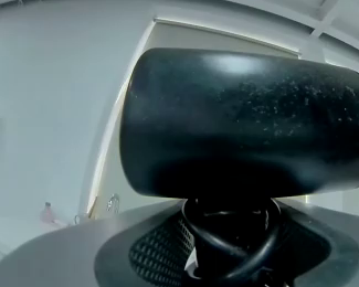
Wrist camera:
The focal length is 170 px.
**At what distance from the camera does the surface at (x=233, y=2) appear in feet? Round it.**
4 feet.

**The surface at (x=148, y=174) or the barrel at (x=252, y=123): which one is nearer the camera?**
The barrel at (x=252, y=123).

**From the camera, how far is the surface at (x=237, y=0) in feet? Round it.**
4 feet.

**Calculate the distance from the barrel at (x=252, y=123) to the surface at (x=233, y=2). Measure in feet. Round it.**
7 feet.

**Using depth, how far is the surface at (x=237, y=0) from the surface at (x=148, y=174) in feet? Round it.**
6 feet.

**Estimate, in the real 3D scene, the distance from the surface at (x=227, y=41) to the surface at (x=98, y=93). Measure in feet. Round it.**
4 feet.

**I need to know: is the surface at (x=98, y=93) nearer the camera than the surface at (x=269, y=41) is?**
Yes.

